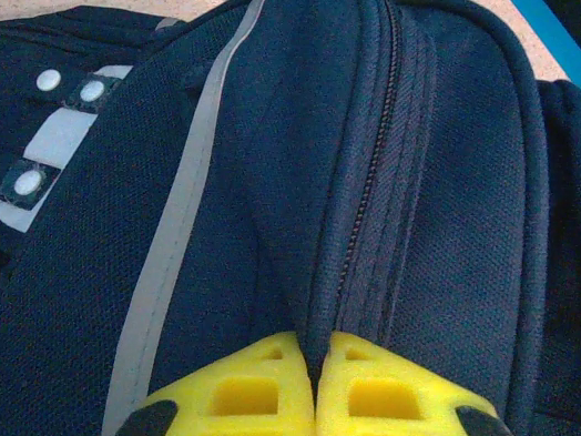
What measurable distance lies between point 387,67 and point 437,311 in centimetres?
5.5

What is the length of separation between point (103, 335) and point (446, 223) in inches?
3.66

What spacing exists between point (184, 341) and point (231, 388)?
3.9 cm

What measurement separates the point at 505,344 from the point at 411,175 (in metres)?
0.041

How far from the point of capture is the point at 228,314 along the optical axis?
10.9cm

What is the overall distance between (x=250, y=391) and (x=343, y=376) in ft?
0.052

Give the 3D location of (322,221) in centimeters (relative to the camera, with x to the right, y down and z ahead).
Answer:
(0.6, 0.1, 8.7)

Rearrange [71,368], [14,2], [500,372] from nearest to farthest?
[500,372]
[71,368]
[14,2]

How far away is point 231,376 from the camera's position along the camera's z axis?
73 mm

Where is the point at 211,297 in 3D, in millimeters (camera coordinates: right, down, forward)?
(-20, 20, 110)

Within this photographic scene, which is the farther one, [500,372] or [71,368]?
[71,368]

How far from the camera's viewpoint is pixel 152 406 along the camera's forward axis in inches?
2.55

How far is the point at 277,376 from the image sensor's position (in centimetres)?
7.2

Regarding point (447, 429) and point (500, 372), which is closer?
point (447, 429)

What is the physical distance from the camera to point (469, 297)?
9.2 cm

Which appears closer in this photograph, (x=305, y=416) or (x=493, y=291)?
(x=305, y=416)

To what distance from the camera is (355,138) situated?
3.45 inches

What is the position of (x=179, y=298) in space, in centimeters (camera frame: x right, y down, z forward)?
(-2.8, 2.0, 11.1)

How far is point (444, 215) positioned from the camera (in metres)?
0.100

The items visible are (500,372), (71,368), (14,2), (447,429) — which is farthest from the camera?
(14,2)

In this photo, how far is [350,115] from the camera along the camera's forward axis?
89mm

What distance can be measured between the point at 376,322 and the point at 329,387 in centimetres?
2.6

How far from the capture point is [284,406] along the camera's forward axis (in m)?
0.065
